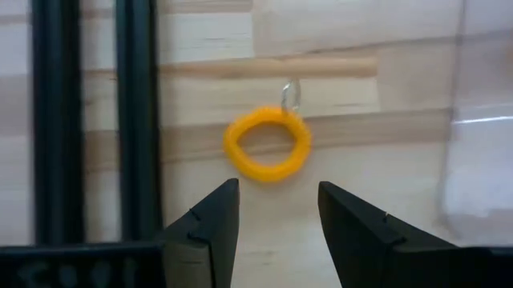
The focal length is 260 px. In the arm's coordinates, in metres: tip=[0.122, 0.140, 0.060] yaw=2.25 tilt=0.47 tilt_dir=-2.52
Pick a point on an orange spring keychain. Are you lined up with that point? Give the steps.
Orange spring keychain: pixel (267, 144)
Going straight down, the gripper lands at: (271, 186)
Offset right in the picture ≈ -0.003 m
Offset up in the picture ≈ 0.030 m
Picture right, in the arm's axes = (cos(yaw), sin(yaw)) = (cos(2.25), sin(2.25)) = (-0.628, 0.778)
Picture up, in the arm's axes = (-sin(yaw), cos(yaw)) = (-0.778, -0.628)
Move = offset right × picture right + offset up × picture up = -0.003 × (-0.628, 0.778) + 0.030 × (-0.778, -0.628) = (-0.021, -0.021) m
Goal = tip + move = (0.122, 0.140) + (-0.021, -0.021) = (0.101, 0.119) m
Length of the move = √((-0.021)² + (-0.021)²) = 0.030 m
Lined up (within 0.02 m)? 0.030 ≥ 0.02, so no
